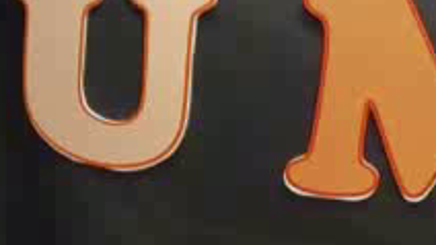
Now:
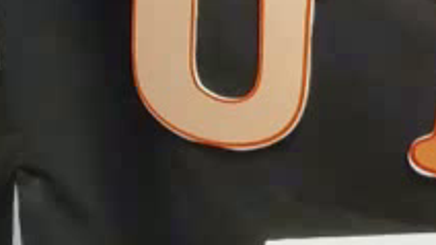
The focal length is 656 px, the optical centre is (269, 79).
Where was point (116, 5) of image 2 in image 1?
[10, 28]
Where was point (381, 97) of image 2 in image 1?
[257, 120]
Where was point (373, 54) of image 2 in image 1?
[249, 79]
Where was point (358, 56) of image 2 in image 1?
[236, 81]
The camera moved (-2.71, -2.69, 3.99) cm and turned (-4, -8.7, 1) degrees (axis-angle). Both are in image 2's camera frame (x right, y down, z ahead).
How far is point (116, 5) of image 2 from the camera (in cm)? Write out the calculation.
Same point in image 1: (10, 28)
Lens distortion: too large to triangulate
Depth: about 96.6 cm
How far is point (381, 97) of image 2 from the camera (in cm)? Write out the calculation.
Same point in image 1: (257, 120)
Lens distortion: too large to triangulate
Depth: about 78.6 cm
